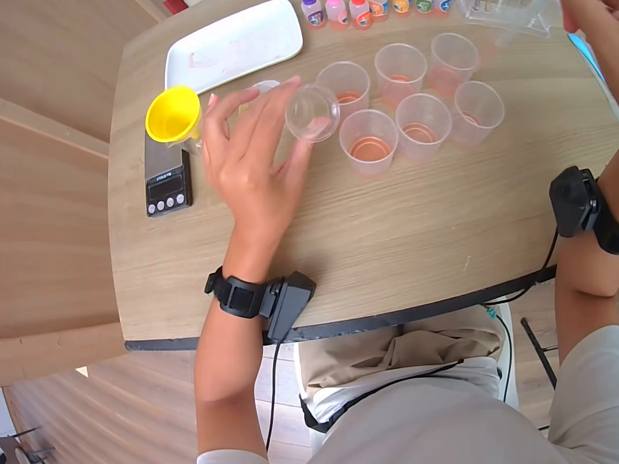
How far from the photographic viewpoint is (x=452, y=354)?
0.408 meters

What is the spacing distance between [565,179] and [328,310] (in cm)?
26.0

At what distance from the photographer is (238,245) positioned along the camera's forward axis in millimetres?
255

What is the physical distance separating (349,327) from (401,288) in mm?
70

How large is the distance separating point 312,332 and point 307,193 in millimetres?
153

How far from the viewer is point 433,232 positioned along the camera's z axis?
291 millimetres

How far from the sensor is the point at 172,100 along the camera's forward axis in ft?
0.869

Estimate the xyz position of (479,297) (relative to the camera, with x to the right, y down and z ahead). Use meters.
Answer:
(0.186, 0.072, 0.280)

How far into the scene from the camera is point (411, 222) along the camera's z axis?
0.299 m

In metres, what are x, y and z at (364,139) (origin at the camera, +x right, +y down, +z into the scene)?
(0.059, -0.100, 0.304)

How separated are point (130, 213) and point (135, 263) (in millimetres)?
74

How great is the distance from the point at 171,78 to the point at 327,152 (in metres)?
0.271

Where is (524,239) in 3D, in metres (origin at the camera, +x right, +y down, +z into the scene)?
(0.239, 0.009, 0.264)

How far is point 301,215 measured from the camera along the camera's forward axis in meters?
0.327

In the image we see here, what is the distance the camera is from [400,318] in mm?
295

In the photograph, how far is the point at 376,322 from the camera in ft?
0.988

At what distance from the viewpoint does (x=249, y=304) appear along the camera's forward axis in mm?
259

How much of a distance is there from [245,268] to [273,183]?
0.283 feet
